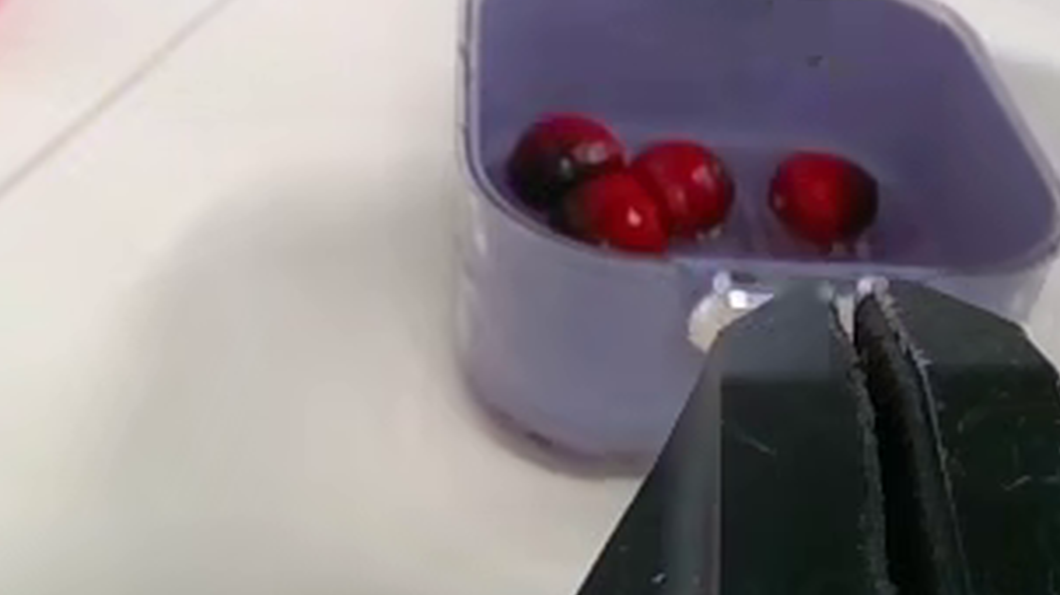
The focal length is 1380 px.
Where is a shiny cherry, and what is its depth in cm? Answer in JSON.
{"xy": [564, 152], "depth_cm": 38.5}
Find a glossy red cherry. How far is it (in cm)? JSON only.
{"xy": [823, 190], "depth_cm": 40.1}
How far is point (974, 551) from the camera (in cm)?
6.3
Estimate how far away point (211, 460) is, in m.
0.317
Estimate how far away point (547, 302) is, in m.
0.302
